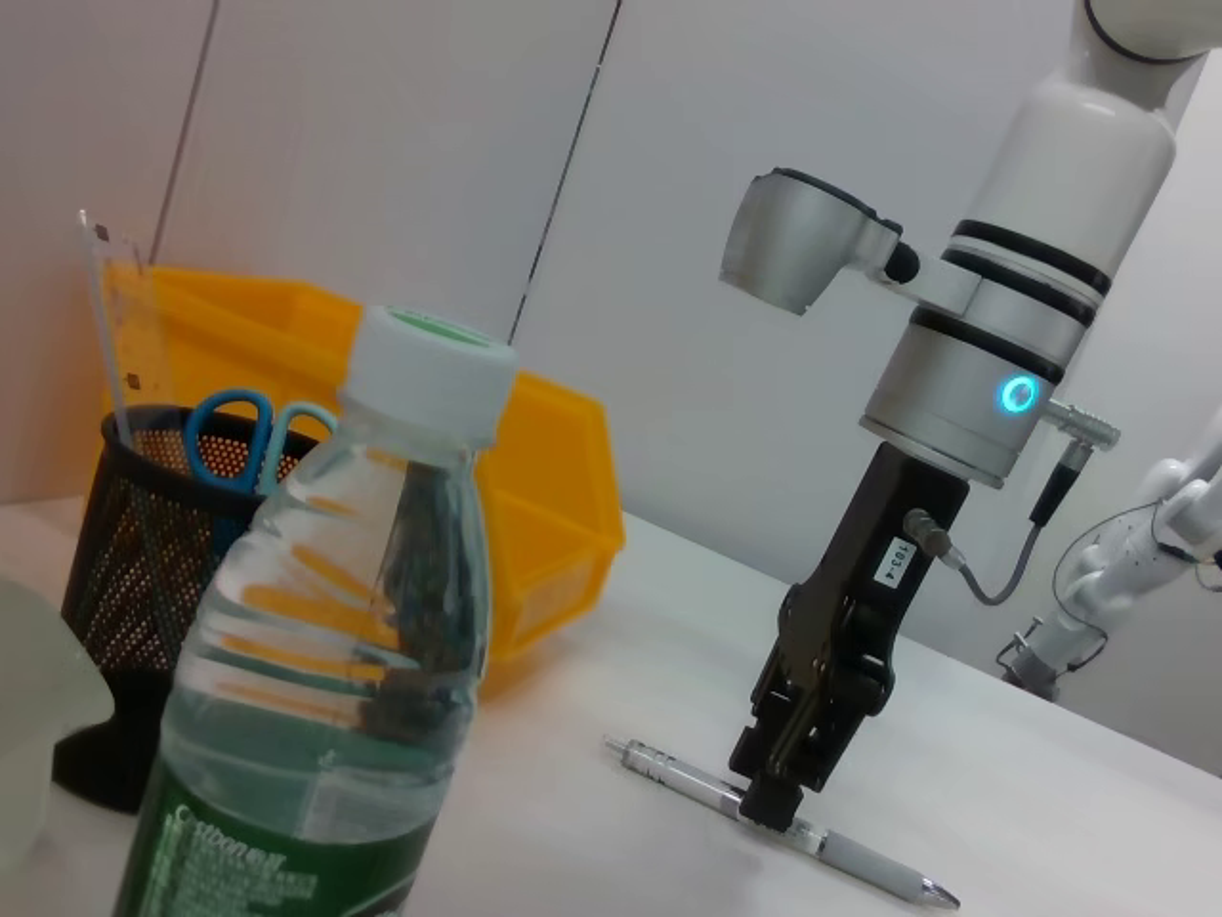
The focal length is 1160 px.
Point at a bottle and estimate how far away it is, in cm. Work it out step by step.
Position in the image: (319, 707)
Endpoints: (203, 598), (482, 673)
Size in the image = sqrt((482 - 203)^2 + (673 - 598)^2) = 289 px
Real size: about 5.5 cm
Depth = focal length * real size / size in the image = 1160 * 5.5 / 289 = 22.1 cm
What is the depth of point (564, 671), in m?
0.55
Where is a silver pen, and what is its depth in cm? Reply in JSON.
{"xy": [690, 782], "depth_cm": 47.1}
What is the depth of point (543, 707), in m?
0.51
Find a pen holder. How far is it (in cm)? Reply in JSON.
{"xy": [159, 530], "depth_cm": 32.9}
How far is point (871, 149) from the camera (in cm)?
83.7
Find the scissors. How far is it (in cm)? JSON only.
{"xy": [260, 467], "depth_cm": 37.6}
